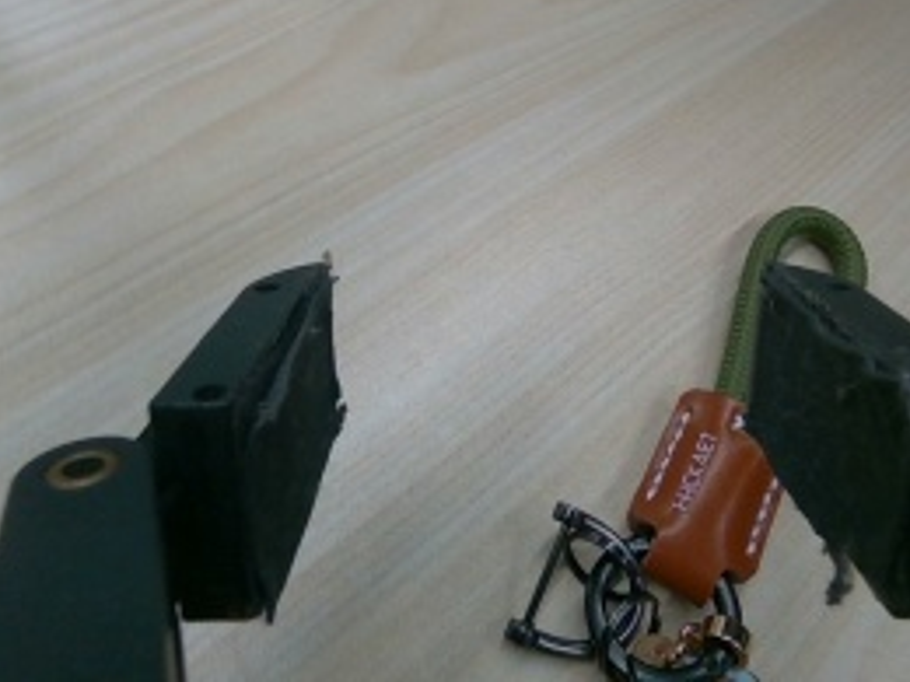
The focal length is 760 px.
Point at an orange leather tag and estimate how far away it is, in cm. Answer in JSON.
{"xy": [708, 498], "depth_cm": 13.9}
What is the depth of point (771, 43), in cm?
23.7
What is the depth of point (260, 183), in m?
0.179
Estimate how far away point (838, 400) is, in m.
0.079
